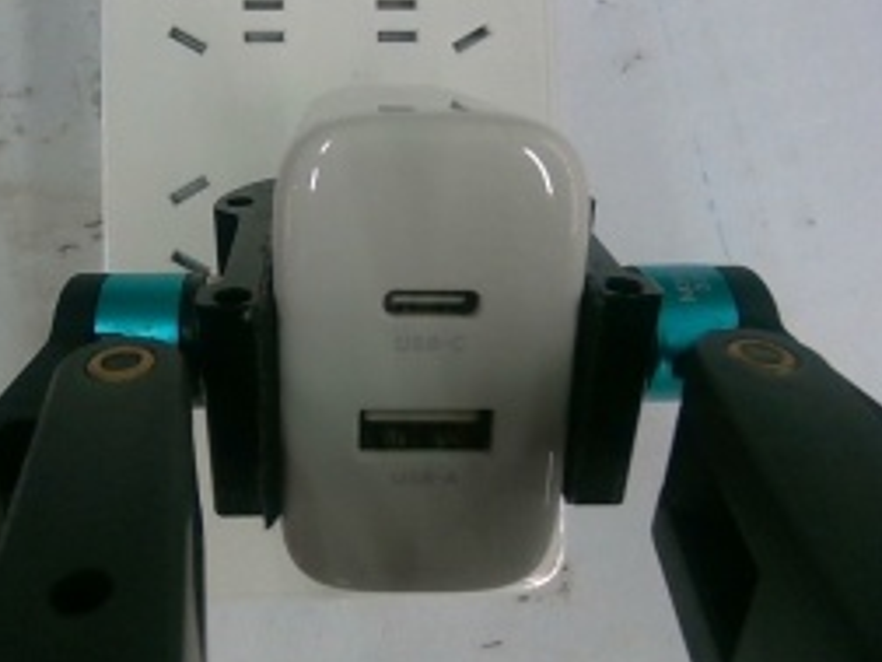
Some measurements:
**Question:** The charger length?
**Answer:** around 0.061 m

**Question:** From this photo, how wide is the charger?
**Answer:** around 0.035 m

